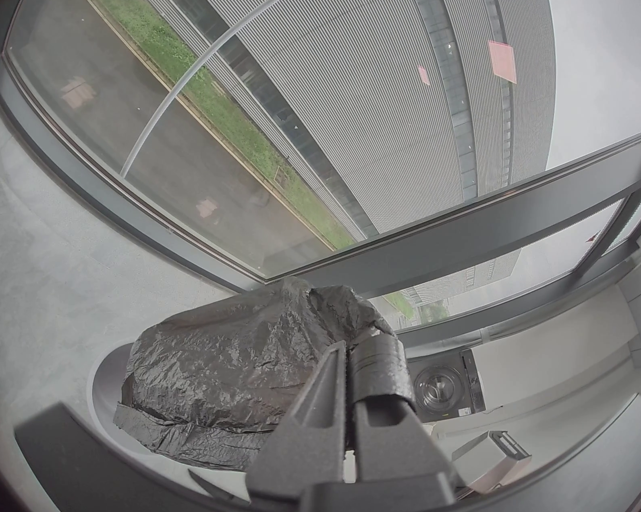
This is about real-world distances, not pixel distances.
Point x=343, y=70 and point x=466, y=167 are 375mm apart.
The actual distance between point x=492, y=317 and point x=308, y=275 is close to 1835mm.
The depth of point x=388, y=238 is 645mm.
Measured from the camera, the farther of point x=343, y=70 and point x=492, y=317 is point x=492, y=317.
